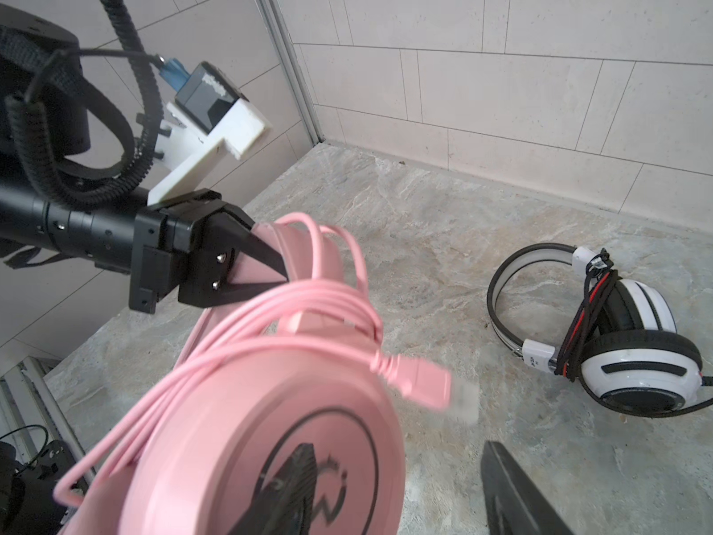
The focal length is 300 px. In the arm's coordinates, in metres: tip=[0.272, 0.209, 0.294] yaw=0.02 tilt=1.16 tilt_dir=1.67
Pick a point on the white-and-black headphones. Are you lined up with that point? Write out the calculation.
White-and-black headphones: at (636, 364)
Going straight down, the gripper lands at: (439, 523)
Gap right in the image ≈ 0.198 m
Gap up in the image ≈ 0.103 m
Image right, in the arm's axes = (cos(yaw), sin(yaw)) = (cos(0.02), sin(0.02)) = (1.000, 0.020)
Image up, in the arm's axes = (-sin(yaw), cos(yaw)) = (-0.020, 1.000)
Move = gap right × image right + gap up × image up = 0.198 × (1.000, 0.020) + 0.103 × (-0.020, 1.000) = (0.196, 0.107) m
New position = tip + move = (0.272, 0.209) + (0.196, 0.107) = (0.468, 0.316) m
Length of the move = √(0.196² + 0.107²) = 0.223 m
Lined up (within 0.02 m)? 0.223 ≥ 0.02, so no
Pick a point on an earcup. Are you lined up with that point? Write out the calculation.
Earcup: at (639, 339)
Going straight down, the gripper lands at: (439, 523)
Gap right in the image ≈ 0.208 m
Gap up in the image ≈ 0.124 m
Image right, in the arm's axes = (cos(yaw), sin(yaw)) = (cos(0.02), sin(0.02)) = (1.000, 0.020)
Image up, in the arm's axes = (-sin(yaw), cos(yaw)) = (-0.020, 1.000)
Move = gap right × image right + gap up × image up = 0.208 × (1.000, 0.020) + 0.124 × (-0.020, 1.000) = (0.206, 0.128) m
New position = tip + move = (0.272, 0.209) + (0.206, 0.128) = (0.478, 0.337) m
Length of the move = √(0.206² + 0.128²) = 0.243 m
Lined up (within 0.02 m)? 0.243 ≥ 0.02, so no
